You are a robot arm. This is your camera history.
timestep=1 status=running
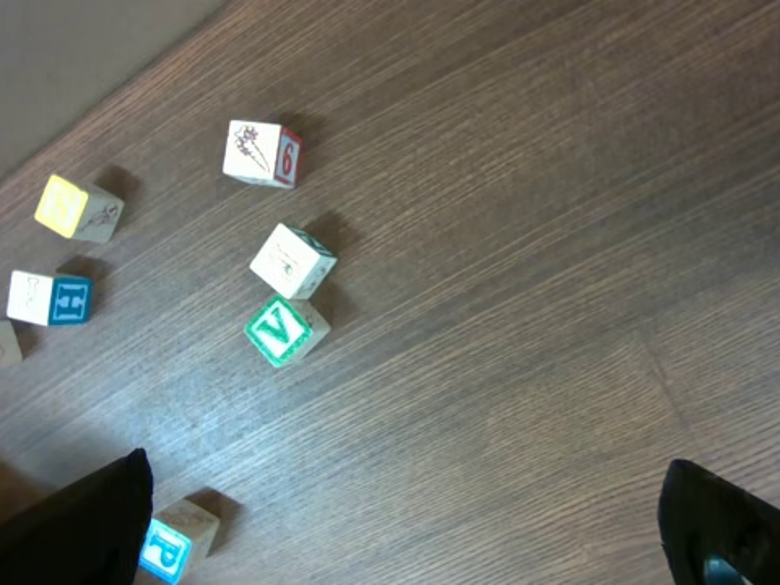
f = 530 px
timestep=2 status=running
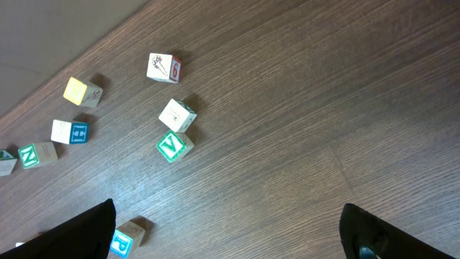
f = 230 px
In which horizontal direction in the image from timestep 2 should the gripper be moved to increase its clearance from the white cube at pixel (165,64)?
Right

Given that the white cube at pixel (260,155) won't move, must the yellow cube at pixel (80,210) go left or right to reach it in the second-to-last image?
Right

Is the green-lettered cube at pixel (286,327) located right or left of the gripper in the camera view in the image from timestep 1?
Left

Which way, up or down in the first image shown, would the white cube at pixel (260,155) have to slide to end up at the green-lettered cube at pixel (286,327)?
Down

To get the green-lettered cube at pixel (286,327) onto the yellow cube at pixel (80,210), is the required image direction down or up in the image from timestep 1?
Up

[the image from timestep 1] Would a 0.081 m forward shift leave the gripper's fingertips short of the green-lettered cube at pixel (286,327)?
Yes

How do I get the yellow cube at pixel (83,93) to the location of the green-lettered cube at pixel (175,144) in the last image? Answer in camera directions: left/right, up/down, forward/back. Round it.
Right by 0.13 m, down by 0.07 m, back by 0.03 m

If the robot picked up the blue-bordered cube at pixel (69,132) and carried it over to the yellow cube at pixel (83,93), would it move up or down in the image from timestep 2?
Up

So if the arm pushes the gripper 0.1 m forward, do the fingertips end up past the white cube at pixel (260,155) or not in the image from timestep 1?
No

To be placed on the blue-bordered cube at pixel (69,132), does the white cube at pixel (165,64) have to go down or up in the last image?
Down

